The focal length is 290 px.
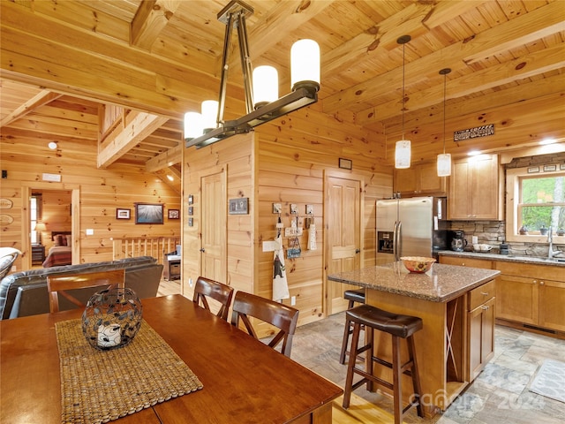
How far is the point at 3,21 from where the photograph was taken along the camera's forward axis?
211 centimetres

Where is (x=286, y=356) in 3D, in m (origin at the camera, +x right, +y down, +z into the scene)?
(0.02, 0.64, 1.31)

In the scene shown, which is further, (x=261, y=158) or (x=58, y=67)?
(x=261, y=158)

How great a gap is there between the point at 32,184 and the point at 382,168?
6959 millimetres

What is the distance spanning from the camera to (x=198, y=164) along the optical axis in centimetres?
450

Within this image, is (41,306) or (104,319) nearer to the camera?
(104,319)

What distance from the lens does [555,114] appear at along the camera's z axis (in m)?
3.56

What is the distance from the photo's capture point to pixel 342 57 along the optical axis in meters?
2.78

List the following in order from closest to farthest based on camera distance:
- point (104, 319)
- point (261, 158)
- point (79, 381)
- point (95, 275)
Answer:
1. point (79, 381)
2. point (104, 319)
3. point (95, 275)
4. point (261, 158)

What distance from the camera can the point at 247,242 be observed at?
3.40 meters

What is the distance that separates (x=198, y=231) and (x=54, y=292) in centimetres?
258

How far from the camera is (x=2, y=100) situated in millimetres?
4742

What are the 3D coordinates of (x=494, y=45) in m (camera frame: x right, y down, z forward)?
(1.79, -1.40, 2.48)

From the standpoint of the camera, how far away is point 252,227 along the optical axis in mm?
3328

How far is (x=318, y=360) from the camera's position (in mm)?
2861

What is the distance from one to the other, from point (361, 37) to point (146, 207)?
22.1 feet

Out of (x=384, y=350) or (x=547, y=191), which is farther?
(x=547, y=191)

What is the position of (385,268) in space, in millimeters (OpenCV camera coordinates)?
(985, 545, 2820)

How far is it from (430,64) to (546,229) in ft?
9.03

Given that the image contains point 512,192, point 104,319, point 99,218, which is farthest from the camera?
point 99,218

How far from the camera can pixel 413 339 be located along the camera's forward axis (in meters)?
2.08

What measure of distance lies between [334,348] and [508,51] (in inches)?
139

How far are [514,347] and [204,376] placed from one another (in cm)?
356
